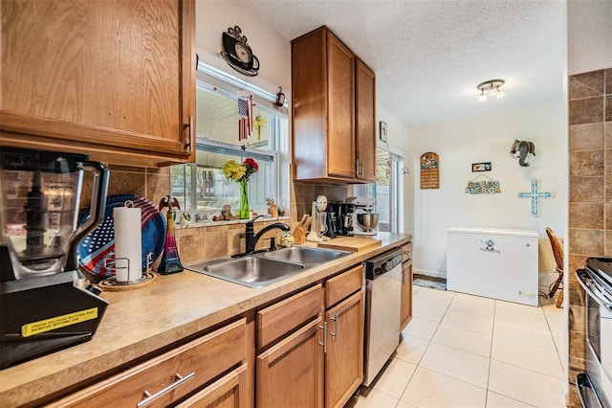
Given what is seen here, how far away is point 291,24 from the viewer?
6.13ft

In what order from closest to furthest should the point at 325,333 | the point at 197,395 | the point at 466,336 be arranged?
1. the point at 197,395
2. the point at 325,333
3. the point at 466,336

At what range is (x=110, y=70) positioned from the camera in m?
0.85

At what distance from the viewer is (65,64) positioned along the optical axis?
2.47 feet

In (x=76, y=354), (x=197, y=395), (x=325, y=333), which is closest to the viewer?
(x=76, y=354)

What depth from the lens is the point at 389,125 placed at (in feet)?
12.4

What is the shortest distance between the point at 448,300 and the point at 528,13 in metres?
2.87

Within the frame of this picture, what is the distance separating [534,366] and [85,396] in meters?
2.72

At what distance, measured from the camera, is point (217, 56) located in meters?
1.53

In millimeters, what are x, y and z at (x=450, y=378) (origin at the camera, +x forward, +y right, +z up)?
(1839, 1015, -1223)

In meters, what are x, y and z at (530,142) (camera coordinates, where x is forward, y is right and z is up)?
(3.43, 2.93, 0.81)

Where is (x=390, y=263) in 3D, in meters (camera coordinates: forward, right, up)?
(1.86, 0.60, -0.42)

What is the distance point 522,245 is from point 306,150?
9.59ft

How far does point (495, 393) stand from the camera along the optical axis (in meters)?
1.71

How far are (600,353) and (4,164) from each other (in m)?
2.33

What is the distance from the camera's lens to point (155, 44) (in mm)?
959

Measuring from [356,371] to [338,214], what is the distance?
4.08ft

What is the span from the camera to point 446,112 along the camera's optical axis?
12.0 ft

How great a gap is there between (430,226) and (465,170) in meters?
0.96

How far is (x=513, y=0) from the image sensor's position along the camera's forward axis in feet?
5.38

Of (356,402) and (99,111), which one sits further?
(356,402)

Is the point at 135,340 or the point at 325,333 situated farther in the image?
the point at 325,333

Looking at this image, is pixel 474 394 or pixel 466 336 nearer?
pixel 474 394
